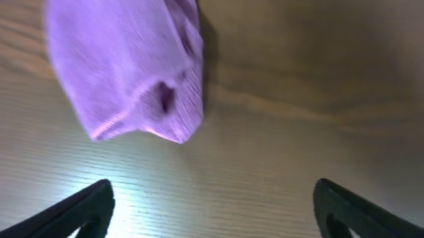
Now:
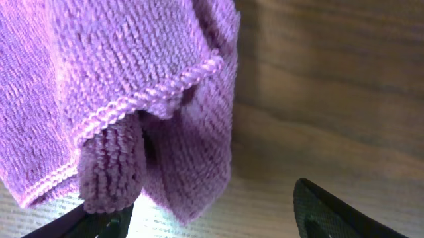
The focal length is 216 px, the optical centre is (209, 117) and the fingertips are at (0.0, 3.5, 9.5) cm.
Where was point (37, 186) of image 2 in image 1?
[104, 124]
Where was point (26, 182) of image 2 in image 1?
[99, 122]
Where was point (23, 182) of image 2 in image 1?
[97, 122]
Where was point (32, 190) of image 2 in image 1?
[101, 126]
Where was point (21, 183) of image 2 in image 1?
[95, 123]
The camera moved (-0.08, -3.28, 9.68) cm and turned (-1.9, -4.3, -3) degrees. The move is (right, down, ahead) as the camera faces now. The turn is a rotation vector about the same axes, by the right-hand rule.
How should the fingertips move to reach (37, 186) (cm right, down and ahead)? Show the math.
In image 1: (104, 124)
Lens distortion: small
With the camera's turn undone = (104, 124) rotated by (1.9, 4.3, 3) degrees = (123, 112)
Disparity in x = 123 − 37 = 86 px
Pixels from centre = 123 − 209 = -86 px
Depth = (focal length × move right − pixels from centre × move ahead) ÷ disparity = (216 × (-0.08) − (-86) × 9.68) ÷ 86 = (-17.28 − (-832.48)) ÷ 86 = 815.2 ÷ 86 = 9.5 cm
Right of the camera ≈ -7.7 cm
Down from the camera ≈ 3.0 cm
From the fingertips = (right, down, depth) − fingertips = (-7.7, 3.0, 9.5) − (0.0, 3.5, 9.5) = (-7.7, -0.5, 0.0) cm
Would closing now pinch that exact spot? no
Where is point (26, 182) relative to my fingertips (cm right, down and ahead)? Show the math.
In image 1: (99, 122)
Lens distortion: small
With the camera's turn undone = (99, 122) rotated by (1.9, 4.3, 3) degrees = (119, 110)
Disparity in x = 119 − 26 = 93 px
Pixels from centre = 119 − 209 = -90 px
Depth = (focal length × move right − pixels from centre × move ahead) ÷ disparity = (216 × (-0.08) − (-90) × 9.68) ÷ 93 = (-17.28 − (-871.2)) ÷ 93 = 853.92 ÷ 93 = 9.2 cm
Right of the camera = (x − centre x) × depth ÷ focal length = (26 − 209) × 9.2 ÷ 216 = -7.8 cm
Down from the camera = (y − centre y) × depth ÷ focal length = (182 − 117) × 9.2 ÷ 216 = 2.8 cm
From the fingertips = (right, down, depth) − fingertips = (-7.8, 2.8, 9.2) − (0.0, 3.5, 9.5) = (-7.8, -0.7, -0.3) cm
Would closing now pinch that exact spot? no
